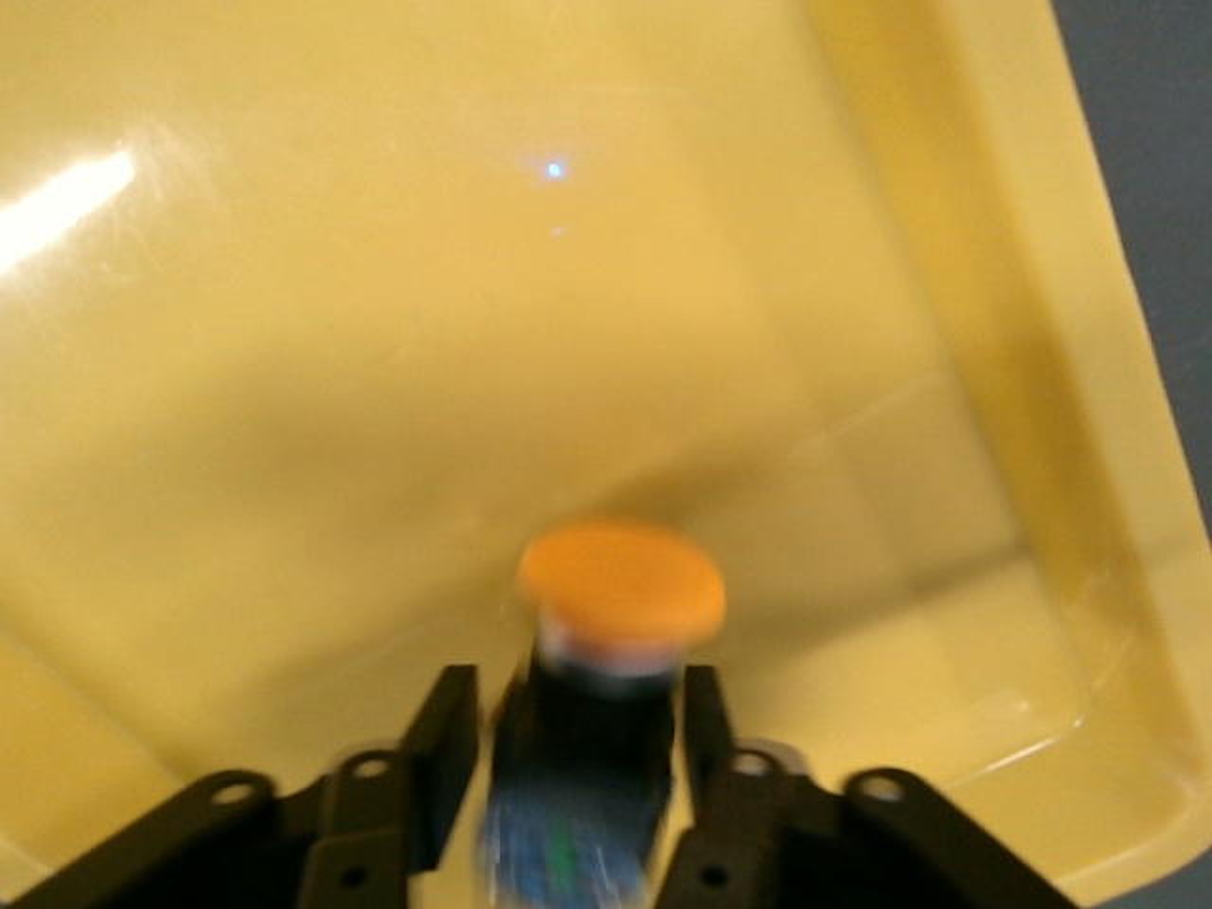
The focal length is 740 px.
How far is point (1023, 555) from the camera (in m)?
0.175
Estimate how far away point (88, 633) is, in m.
0.169
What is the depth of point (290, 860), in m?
0.104
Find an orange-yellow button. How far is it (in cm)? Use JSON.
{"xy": [616, 627], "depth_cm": 12.9}
